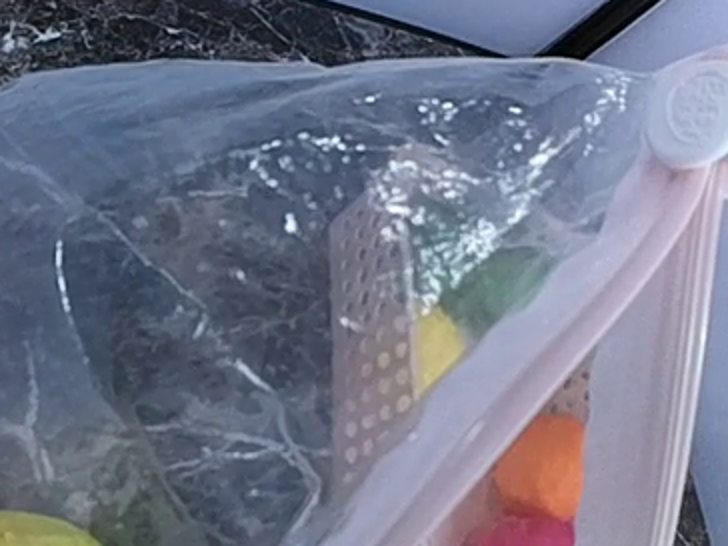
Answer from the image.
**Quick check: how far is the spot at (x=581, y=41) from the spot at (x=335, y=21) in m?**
about 0.382 metres

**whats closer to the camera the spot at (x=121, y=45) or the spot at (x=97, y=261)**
the spot at (x=97, y=261)

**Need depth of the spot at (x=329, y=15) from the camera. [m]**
about 0.579 metres

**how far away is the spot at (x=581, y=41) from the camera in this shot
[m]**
about 0.806 metres

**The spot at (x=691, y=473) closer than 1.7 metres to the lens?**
yes

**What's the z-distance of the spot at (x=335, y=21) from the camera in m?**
about 0.581 metres

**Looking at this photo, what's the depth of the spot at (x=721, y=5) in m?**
about 0.693 metres

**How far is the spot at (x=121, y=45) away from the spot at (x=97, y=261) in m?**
about 0.175 metres

